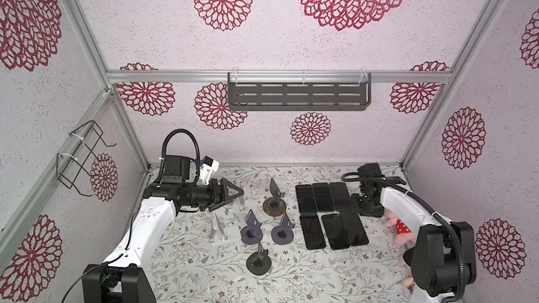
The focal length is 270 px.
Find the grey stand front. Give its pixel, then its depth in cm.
(255, 264), 92.3 cm
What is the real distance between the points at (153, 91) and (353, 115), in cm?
77.7
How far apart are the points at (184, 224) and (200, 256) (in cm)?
15.3
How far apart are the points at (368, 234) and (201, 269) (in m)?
0.613
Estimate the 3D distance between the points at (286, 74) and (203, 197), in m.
0.525
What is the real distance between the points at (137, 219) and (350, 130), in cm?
92.8
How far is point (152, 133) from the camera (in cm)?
114.6
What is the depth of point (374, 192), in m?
0.715
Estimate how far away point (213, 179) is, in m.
0.729
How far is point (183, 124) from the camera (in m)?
1.116
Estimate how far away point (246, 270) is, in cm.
92.6
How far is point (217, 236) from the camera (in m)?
0.989
